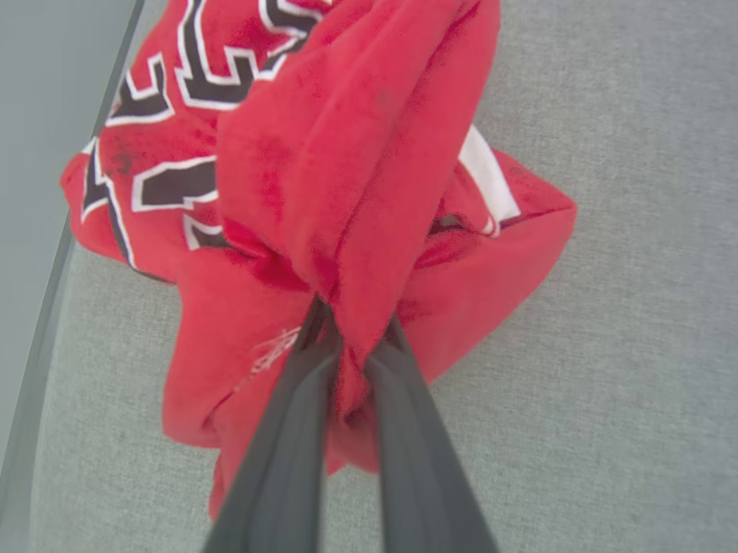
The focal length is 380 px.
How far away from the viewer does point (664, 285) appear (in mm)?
167

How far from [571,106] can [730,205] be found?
8.7 centimetres

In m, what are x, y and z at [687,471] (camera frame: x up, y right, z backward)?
(-0.086, 0.140, -0.160)

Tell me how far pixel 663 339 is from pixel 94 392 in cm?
27.8

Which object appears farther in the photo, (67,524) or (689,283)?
(67,524)

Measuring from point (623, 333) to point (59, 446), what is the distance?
286mm

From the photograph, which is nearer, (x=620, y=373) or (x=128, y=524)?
(x=620, y=373)

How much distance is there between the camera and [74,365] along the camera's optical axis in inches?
7.78

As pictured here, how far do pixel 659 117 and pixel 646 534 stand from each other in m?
0.194

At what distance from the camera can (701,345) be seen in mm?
163

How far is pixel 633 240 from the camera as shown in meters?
0.171

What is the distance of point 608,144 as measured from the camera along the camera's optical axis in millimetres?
177

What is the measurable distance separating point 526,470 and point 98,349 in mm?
219

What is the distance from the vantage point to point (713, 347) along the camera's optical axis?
163mm

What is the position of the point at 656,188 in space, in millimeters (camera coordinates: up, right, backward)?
(41, 135, -172)

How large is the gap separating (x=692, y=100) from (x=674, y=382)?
137 mm

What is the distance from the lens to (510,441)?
16.8cm

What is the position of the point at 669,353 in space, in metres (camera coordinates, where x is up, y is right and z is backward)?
(-0.034, 0.134, -0.164)

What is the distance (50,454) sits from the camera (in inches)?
7.64

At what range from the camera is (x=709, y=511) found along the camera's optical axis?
159mm
